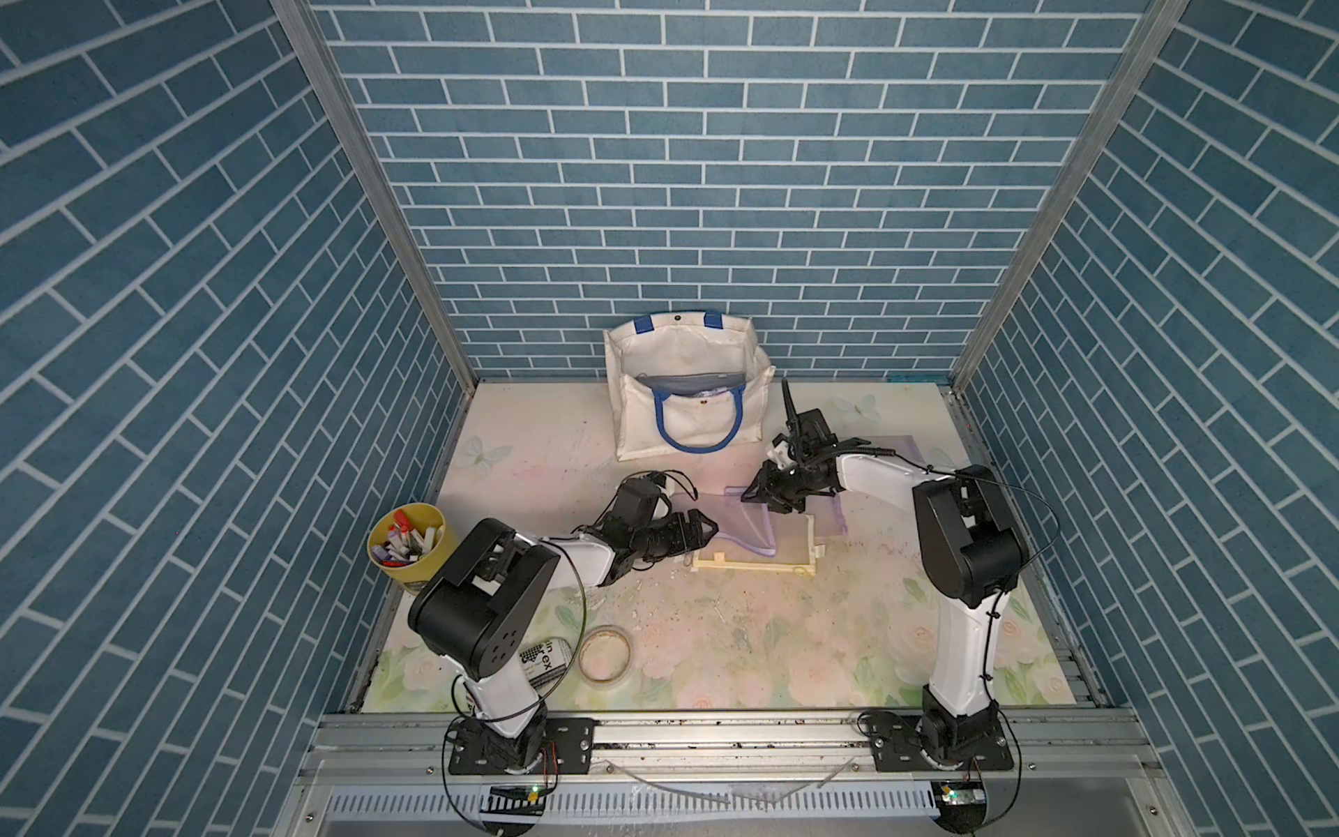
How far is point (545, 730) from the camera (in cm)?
68.1
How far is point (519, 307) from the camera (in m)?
1.111
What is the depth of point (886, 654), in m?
0.843
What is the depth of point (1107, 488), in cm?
82.3
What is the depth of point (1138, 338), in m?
0.771
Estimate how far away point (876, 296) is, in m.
1.095
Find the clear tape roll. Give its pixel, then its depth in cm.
(604, 655), 83.5 cm
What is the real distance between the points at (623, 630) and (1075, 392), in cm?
87.8
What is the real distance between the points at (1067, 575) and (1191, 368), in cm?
42.0
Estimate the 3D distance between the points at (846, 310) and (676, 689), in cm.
81.8
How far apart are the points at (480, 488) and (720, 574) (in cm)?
51.8
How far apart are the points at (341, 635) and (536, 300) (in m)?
0.698
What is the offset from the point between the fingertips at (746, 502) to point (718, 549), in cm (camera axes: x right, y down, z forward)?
-5.5, 8.2, -3.7
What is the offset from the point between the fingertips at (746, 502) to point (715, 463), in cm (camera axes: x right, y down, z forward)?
-5.5, -6.8, 9.5
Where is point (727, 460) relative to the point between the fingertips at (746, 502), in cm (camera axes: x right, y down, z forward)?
-3.0, -7.3, 10.2
